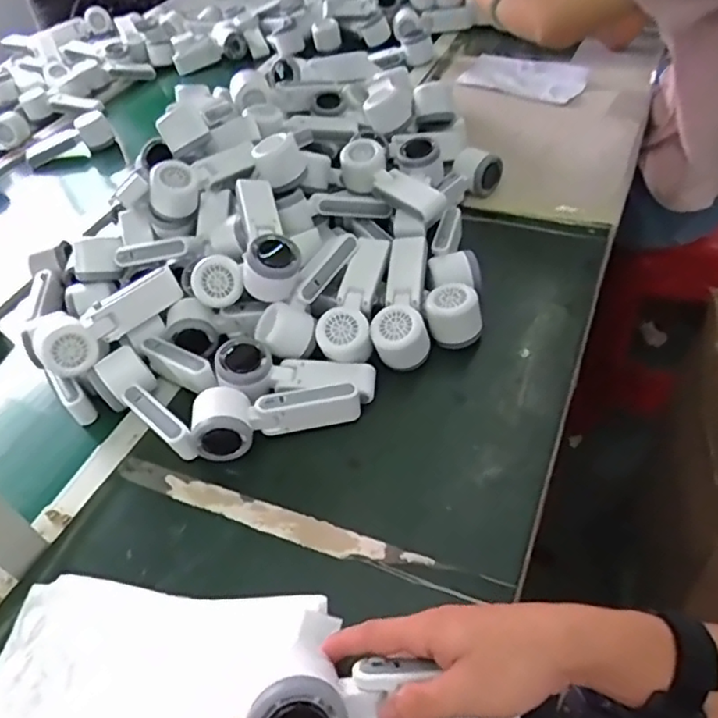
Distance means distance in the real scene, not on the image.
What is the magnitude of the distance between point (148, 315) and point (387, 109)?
462mm

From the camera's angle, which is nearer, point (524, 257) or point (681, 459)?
point (524, 257)

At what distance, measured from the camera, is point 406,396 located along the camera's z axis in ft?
2.143

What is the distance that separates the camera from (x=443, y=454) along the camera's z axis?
0.610 metres

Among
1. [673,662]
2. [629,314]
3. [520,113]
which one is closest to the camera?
[673,662]

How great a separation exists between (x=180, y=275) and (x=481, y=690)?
0.597 m

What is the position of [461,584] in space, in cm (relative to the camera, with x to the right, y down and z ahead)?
(8.6, 18.8, 51.4)

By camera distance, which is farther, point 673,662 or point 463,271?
point 463,271

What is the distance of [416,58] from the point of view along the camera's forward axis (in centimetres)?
120.2

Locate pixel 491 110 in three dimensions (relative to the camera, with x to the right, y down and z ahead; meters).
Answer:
(0.224, -0.421, 1.043)

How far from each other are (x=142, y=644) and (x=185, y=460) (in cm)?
19.8

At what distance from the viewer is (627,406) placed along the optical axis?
1409 mm

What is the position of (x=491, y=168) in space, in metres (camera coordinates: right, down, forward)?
(0.186, -0.268, 0.867)

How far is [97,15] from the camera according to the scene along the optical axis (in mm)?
1501

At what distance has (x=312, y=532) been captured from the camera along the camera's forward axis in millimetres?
558

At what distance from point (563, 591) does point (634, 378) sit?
47.7 centimetres

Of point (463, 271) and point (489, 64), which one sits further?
point (489, 64)

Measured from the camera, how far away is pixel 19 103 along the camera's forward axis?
130.0cm

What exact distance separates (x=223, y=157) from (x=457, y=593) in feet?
2.043

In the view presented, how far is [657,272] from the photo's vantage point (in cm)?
115.5

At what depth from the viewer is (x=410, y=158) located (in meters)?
0.820

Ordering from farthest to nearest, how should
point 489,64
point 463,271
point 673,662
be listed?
1. point 489,64
2. point 463,271
3. point 673,662

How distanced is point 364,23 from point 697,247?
0.818m
